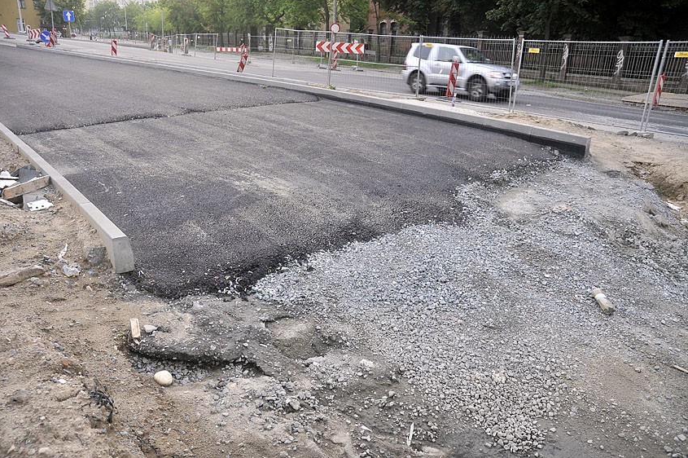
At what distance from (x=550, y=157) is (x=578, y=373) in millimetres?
6170

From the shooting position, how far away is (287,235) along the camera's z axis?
5.55 metres

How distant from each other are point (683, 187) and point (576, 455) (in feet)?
23.6

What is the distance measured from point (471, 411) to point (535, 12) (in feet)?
92.9

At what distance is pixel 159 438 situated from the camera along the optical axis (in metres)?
3.02

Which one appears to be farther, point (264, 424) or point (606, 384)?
point (606, 384)

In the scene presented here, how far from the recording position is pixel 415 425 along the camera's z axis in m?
3.42

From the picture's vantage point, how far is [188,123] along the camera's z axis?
1041 cm

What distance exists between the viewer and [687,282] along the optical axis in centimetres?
563

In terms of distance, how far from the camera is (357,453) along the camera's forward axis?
10.3 ft

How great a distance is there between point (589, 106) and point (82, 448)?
57.6ft

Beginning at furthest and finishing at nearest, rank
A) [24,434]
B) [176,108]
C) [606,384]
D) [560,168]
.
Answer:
[176,108], [560,168], [606,384], [24,434]

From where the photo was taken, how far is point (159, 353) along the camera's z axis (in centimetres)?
373

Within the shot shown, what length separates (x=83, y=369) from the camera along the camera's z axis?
134 inches

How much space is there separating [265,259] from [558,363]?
2824 mm

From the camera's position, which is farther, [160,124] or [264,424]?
[160,124]

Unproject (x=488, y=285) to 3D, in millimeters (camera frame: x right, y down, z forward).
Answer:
(1440, 566, 4995)

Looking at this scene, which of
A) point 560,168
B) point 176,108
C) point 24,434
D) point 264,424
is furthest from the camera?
point 176,108

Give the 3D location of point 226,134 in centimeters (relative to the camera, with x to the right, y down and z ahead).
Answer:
(-225, -181, 961)

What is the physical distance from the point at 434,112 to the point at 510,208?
5.73 m

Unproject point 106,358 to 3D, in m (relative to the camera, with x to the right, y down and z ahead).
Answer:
(-1.71, 0.93, 3.60)

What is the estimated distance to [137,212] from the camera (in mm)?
5869
